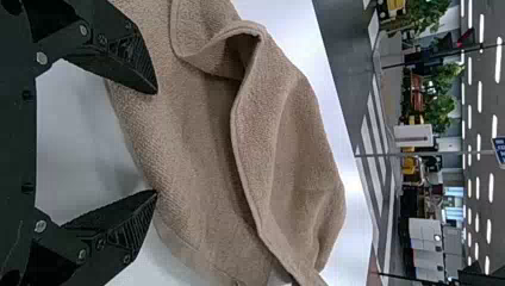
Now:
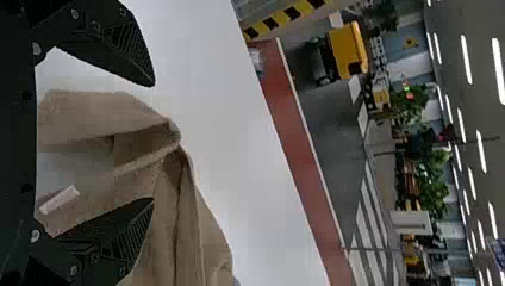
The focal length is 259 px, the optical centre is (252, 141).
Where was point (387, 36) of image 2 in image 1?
out of view
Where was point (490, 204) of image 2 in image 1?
[494, 116]
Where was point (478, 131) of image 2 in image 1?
[499, 37]
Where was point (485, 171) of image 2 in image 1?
[497, 80]
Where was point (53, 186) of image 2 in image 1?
out of view
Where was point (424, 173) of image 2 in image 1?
[431, 89]
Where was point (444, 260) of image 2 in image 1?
[439, 171]
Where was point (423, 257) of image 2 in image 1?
[420, 167]
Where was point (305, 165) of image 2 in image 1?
hidden
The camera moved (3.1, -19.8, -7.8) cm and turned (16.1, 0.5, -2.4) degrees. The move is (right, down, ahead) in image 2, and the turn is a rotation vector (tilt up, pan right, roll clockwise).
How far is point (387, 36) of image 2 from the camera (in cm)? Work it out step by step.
Match in image 1: out of view, so can't triangulate
Estimated depth ≈ 1242.8 cm
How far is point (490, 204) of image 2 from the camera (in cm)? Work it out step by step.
Match in image 1: (494, 116)
Lens distortion: small
Corrected for the turn = (494, 116) rotated by (-16.1, -0.5, 2.4) degrees = (493, 200)
Shift in y = 200 - 204 = -4 px, too small to triangulate
Estimated depth ≈ 778.1 cm
